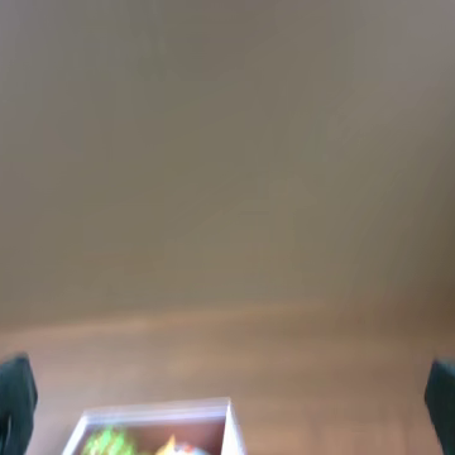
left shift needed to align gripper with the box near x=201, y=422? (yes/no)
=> yes
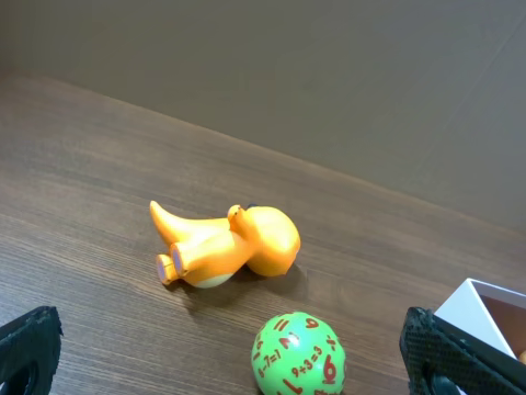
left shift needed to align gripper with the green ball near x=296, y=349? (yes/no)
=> no
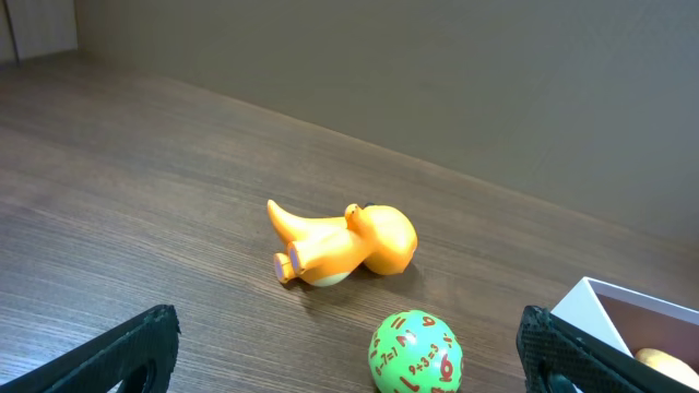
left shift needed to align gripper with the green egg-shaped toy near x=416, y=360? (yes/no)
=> no
